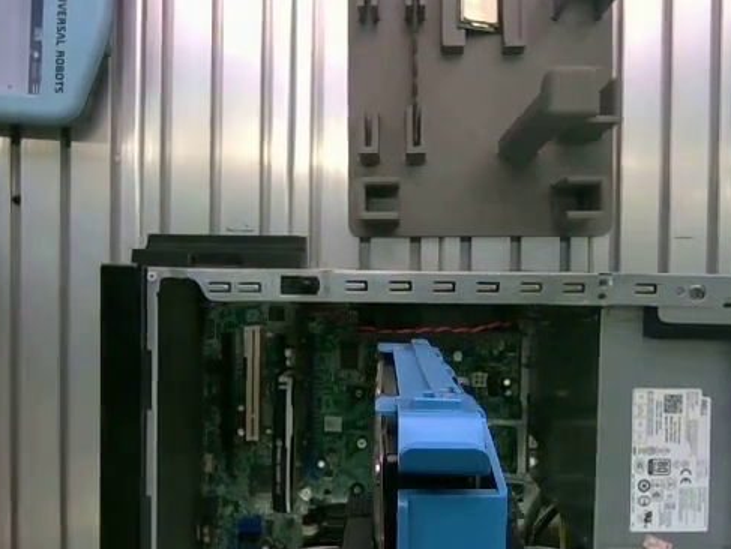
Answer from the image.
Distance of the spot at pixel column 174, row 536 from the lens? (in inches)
about 13.9in

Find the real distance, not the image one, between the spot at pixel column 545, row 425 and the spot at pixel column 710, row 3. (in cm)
about 36.3cm

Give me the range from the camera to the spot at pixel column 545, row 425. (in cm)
about 40.9cm

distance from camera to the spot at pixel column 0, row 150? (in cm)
about 48.6cm

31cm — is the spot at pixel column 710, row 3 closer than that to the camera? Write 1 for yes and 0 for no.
0

